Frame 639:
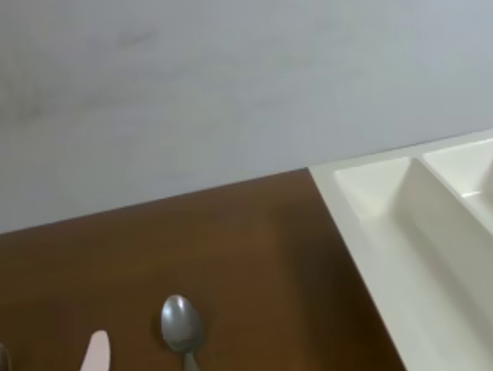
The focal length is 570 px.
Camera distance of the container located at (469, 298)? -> 0.381 metres
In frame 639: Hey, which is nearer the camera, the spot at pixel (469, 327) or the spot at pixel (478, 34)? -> the spot at pixel (469, 327)
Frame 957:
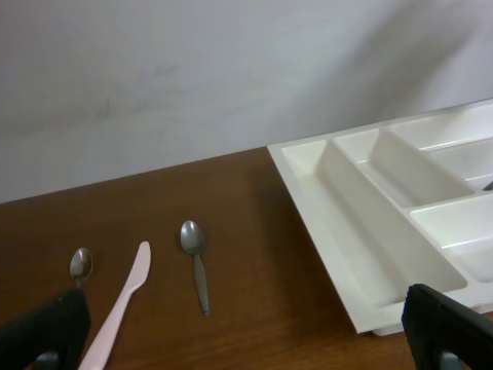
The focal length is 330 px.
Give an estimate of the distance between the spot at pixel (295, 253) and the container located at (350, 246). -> 0.062 metres
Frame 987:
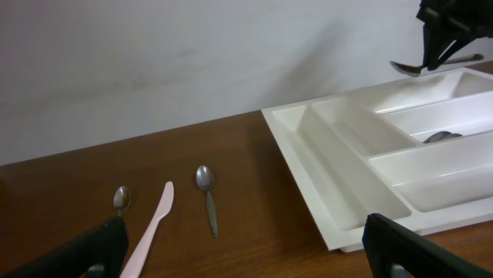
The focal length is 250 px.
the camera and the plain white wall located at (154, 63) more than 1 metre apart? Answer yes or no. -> no
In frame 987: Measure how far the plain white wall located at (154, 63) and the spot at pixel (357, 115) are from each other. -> 0.440 metres
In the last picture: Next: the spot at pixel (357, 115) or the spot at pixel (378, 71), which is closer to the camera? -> the spot at pixel (357, 115)
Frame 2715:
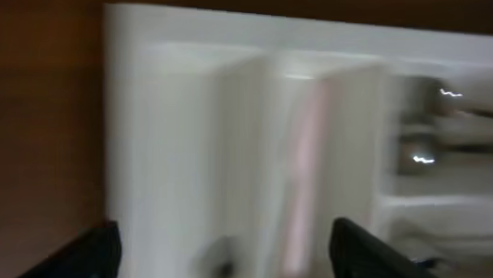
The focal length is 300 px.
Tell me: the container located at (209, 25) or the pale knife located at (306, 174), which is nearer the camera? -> the container
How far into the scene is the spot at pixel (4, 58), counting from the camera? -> 0.195 metres
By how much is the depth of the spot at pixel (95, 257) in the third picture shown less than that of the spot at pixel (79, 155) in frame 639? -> 0.537 metres
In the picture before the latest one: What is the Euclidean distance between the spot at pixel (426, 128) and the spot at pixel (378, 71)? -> 0.265 metres
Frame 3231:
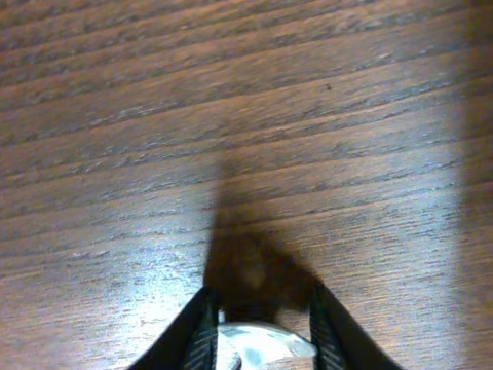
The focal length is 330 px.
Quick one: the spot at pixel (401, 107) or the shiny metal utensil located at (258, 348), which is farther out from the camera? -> the shiny metal utensil located at (258, 348)
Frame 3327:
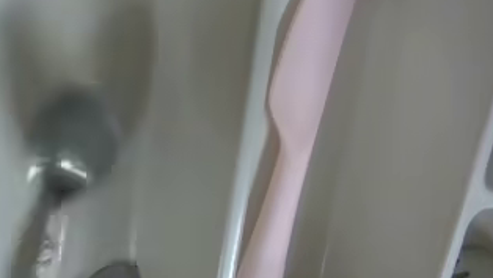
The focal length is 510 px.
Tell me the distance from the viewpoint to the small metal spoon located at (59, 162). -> 0.157 metres
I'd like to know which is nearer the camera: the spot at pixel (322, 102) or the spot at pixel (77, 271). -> the spot at pixel (77, 271)
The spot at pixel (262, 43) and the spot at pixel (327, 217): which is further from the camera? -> the spot at pixel (327, 217)
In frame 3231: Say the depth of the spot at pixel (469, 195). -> 0.075 metres
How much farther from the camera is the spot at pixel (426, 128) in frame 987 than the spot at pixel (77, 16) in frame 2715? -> 0.228 metres
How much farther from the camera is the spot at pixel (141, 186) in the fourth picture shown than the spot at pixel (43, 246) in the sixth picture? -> 0.062 metres
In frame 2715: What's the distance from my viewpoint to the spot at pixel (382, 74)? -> 0.220 metres
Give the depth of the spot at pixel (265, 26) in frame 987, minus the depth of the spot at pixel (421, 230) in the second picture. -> 0.259 metres
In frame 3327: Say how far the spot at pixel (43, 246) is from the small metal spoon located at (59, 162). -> 0.030 metres
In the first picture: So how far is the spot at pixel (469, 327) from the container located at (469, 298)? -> 0.029 metres
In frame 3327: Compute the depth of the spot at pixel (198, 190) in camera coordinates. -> 0.154 metres
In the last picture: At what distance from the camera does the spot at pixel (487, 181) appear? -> 0.183 metres
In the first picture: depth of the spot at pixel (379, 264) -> 0.356 metres
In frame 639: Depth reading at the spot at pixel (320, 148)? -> 0.636 metres
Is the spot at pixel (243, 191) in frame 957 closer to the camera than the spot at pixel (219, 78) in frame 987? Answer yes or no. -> yes
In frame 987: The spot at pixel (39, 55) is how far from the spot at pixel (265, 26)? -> 0.483 metres
